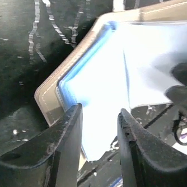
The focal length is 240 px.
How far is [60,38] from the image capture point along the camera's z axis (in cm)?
14.8

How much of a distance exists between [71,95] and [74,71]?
0.014 metres

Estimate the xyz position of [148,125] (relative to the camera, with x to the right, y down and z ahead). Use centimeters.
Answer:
(7.8, 4.5, 33.9)

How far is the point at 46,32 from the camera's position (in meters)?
0.139

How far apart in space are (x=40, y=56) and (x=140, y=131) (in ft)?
0.251

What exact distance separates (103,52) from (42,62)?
3.9 cm

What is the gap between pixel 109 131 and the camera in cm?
19.5

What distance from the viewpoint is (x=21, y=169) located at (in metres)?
0.044

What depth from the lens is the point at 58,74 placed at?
14.2cm

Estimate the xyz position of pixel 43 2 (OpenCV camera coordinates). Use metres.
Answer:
(-0.026, -0.049, 0.128)

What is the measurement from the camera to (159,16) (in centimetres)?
16.2

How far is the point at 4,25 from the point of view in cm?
11.9

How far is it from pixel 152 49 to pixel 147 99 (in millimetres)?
40

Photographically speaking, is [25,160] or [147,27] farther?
[147,27]

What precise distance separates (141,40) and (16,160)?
4.90 inches

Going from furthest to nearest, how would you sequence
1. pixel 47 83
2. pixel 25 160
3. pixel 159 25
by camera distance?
1. pixel 159 25
2. pixel 47 83
3. pixel 25 160

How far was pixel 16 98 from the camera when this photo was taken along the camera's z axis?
147 mm

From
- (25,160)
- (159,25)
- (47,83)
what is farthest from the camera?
(159,25)

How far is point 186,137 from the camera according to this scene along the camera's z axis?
47.1 cm

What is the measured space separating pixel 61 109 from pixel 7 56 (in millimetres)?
45

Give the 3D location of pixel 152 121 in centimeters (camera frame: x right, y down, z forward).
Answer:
(8.2, 3.8, 33.8)

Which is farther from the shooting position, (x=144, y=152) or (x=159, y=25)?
(x=159, y=25)

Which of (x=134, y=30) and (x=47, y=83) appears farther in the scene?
(x=134, y=30)
